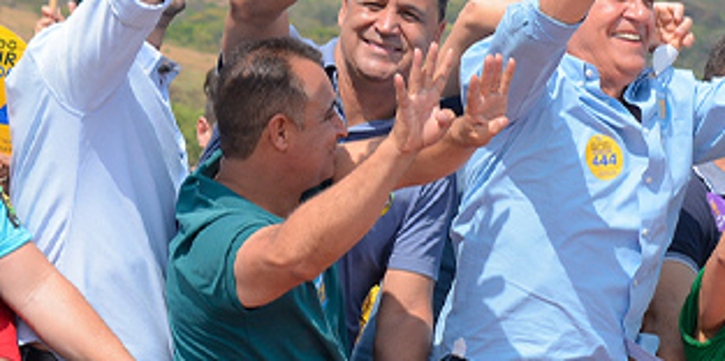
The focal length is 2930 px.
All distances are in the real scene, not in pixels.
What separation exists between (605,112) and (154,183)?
3.98 ft

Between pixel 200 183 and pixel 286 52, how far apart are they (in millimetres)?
403

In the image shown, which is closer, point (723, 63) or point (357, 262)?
point (357, 262)

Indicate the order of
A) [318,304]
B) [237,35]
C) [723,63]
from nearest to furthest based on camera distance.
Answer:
[318,304] → [237,35] → [723,63]

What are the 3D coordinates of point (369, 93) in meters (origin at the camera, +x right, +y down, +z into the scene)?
(0.02, -0.25, 8.37)

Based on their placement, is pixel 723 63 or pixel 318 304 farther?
pixel 723 63

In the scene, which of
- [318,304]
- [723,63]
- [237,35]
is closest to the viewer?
[318,304]

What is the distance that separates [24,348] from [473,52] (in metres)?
1.40

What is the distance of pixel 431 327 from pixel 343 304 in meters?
0.25

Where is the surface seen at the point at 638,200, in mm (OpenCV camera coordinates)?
(719, 51, 7667)

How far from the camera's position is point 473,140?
6.93 metres

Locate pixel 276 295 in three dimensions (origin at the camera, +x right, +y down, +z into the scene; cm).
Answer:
(-20, 26, 669)

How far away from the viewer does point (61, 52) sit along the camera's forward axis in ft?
23.4

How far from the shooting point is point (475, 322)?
7.61m

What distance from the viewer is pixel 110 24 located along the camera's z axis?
692cm

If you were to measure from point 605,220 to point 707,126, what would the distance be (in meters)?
0.88

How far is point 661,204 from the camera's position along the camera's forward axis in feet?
25.3

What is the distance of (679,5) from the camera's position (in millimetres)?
9139

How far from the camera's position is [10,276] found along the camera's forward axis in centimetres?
694

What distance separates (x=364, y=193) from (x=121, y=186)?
1.16m

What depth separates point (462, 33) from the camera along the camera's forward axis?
27.1 ft

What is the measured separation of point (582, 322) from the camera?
7504 millimetres
